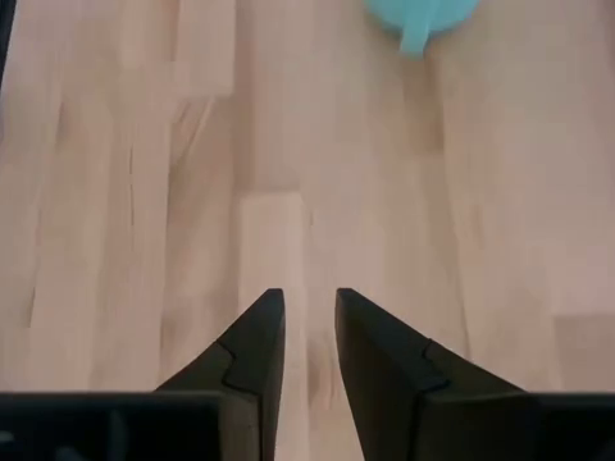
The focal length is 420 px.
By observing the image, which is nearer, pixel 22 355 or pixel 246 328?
pixel 246 328

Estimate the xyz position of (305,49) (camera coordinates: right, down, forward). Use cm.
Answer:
(-0.2, -13.2, 30.2)

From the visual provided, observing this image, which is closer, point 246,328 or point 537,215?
point 246,328

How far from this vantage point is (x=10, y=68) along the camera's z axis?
0.320 m

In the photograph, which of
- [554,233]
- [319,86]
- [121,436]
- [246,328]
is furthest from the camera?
[319,86]

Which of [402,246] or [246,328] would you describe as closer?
[246,328]

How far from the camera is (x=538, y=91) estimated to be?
28.1cm

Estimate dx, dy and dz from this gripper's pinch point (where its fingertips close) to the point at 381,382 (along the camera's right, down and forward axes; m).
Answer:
(0.011, 0.009, -0.031)

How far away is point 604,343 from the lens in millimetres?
238

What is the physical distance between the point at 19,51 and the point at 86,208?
161 millimetres

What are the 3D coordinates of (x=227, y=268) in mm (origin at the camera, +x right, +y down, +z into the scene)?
(-51, 24, 263)

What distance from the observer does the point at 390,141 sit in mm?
278

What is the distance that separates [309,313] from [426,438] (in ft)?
0.627

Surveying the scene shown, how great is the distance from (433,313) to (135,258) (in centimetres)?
19.2

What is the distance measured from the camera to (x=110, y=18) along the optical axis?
12.79 inches

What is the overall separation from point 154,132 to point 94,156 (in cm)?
4.8

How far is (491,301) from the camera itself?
9.74 inches

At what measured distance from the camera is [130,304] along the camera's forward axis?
0.261 meters

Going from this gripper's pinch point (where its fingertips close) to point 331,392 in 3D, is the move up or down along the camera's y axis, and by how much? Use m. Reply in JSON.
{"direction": "down", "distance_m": 0.074}

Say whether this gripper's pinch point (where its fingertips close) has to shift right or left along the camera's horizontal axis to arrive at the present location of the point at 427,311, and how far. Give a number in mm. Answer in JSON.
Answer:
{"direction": "right", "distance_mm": 67}

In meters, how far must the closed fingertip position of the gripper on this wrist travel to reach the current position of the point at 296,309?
0.147

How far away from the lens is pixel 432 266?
0.255 m

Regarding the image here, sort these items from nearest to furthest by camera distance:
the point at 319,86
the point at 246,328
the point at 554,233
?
the point at 246,328
the point at 554,233
the point at 319,86

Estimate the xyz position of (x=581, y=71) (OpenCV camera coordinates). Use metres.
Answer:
(0.177, -0.104, 0.282)

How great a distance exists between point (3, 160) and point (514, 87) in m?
0.369

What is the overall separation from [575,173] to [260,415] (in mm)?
270

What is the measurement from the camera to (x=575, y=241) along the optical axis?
0.831 feet
